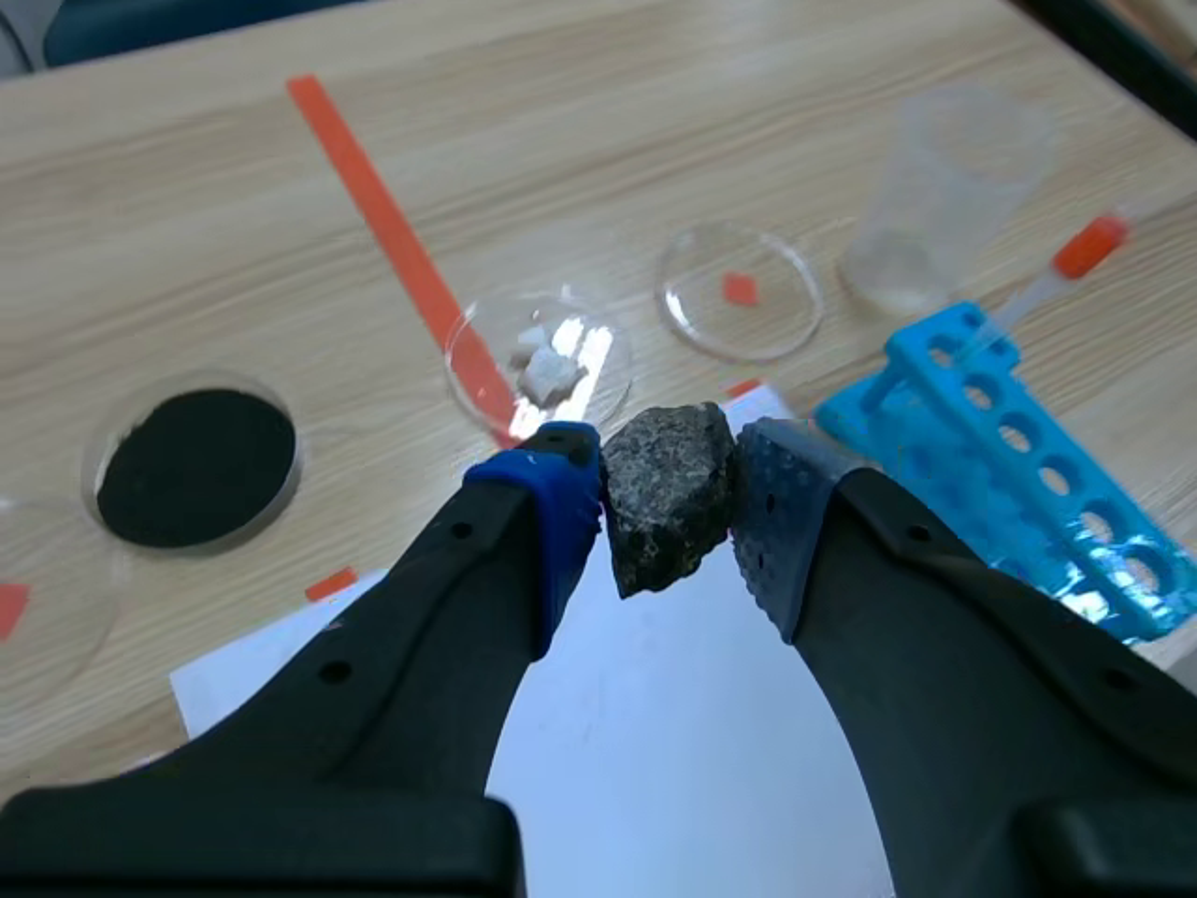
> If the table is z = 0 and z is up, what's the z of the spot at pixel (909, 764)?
Approximately 0.203 m
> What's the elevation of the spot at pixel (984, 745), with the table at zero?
Approximately 0.220 m
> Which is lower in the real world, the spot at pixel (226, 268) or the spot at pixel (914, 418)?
The spot at pixel (226, 268)
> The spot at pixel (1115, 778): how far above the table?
Approximately 0.236 m
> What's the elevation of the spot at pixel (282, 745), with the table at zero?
Approximately 0.230 m
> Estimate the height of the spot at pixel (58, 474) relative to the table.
Approximately 0.000 m
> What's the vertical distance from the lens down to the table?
Approximately 0.304 m
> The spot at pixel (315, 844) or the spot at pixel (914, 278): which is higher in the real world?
The spot at pixel (315, 844)
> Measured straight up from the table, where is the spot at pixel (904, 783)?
Approximately 0.200 m
